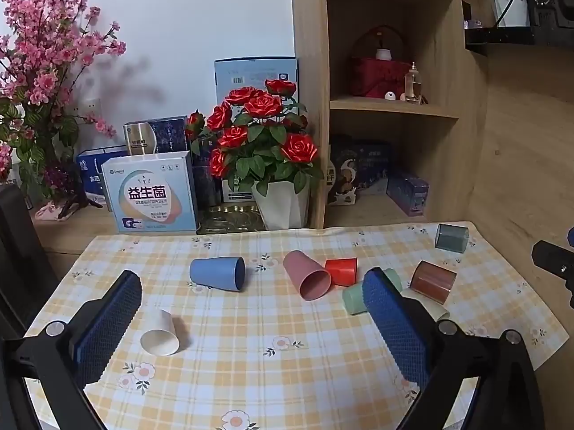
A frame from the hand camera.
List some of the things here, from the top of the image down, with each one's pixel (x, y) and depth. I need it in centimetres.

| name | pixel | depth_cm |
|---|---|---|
| red handbag | [372, 77] | 76.8 |
| red artificial rose | [277, 87] | 62.5 |
| red artificial rose | [239, 96] | 61.7 |
| red artificial rose | [263, 105] | 54.9 |
| red artificial rose | [221, 117] | 61.9 |
| red artificial rose | [196, 121] | 72.7 |
| red artificial rose | [232, 137] | 58.1 |
| red artificial rose | [298, 148] | 58.8 |
| red artificial rose | [218, 169] | 66.9 |
| light blue box | [151, 192] | 79.0 |
| white flower pot | [282, 208] | 72.5 |
| red cup | [343, 272] | 52.2 |
| blue cup | [224, 273] | 52.9 |
| pink cup | [312, 281] | 55.2 |
| brown cup | [435, 282] | 44.4 |
| green cup | [352, 296] | 45.2 |
| white cup | [159, 338] | 41.6 |

